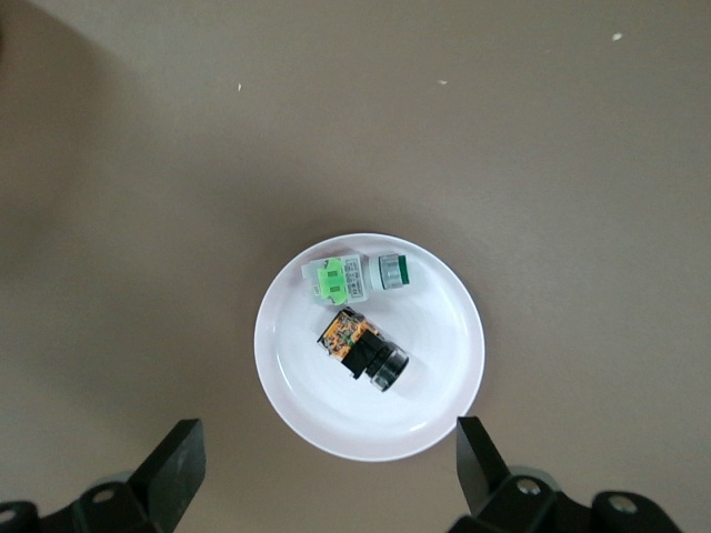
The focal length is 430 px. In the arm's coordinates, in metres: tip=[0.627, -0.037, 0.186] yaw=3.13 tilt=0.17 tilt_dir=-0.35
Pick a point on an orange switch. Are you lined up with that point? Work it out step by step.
Orange switch: pixel (361, 352)
Spot straight below the gripper: (379, 329)
Gap right in the picture: about -0.013 m
Gap up in the picture: about -0.015 m
Picture right, in the arm's axes = (cos(yaw), sin(yaw)) = (cos(3.13), sin(3.13)) = (-1.000, 0.012)
Picture up, in the arm's axes = (-sin(yaw), cos(yaw)) = (-0.012, -1.000)
Move = gap right * picture right + gap up * picture up = -0.013 * (-1.000, 0.012) + (-0.015) * (-0.012, -1.000) = (0.013, 0.015) m
New position = tip + move = (0.627, -0.037) + (0.013, 0.015) = (0.640, -0.022) m
Length of the move = sqrt(0.013^2 + 0.015^2) = 0.01985 m
Lined up (within 0.02 m)? 0.01985 < 0.02, so yes
